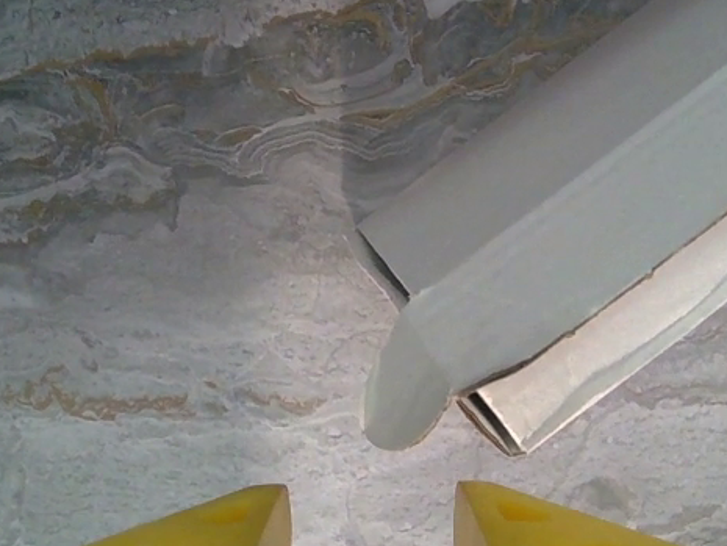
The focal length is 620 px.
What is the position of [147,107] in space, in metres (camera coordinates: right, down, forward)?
(-0.080, -0.061, 0.226)

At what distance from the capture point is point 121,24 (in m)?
0.222

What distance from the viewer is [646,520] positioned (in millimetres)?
261

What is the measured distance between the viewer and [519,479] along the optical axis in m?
0.255

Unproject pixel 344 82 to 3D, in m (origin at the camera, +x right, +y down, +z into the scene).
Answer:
(-0.007, -0.071, 0.229)

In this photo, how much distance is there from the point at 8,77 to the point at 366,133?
0.433 ft

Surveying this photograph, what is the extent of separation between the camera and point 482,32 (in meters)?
0.230

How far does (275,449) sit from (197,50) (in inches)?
6.16

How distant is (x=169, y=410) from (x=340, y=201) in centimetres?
10.7

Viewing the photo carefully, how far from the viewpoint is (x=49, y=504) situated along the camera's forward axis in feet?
0.803

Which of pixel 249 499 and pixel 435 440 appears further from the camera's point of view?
pixel 435 440

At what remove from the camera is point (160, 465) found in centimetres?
24.5

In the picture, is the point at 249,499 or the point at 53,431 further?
the point at 53,431

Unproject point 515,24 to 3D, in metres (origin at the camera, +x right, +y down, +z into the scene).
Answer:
(0.057, -0.093, 0.230)

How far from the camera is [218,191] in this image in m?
0.232

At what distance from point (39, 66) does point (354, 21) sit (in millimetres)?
116

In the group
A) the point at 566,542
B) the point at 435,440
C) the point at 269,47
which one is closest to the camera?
the point at 566,542

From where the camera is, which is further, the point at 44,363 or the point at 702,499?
the point at 702,499

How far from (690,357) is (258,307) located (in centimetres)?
17.8

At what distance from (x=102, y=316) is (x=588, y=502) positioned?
214 millimetres

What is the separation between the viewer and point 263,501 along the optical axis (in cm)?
8.3

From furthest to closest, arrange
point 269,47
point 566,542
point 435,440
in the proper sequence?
point 435,440 > point 269,47 > point 566,542

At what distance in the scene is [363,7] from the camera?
22.6cm
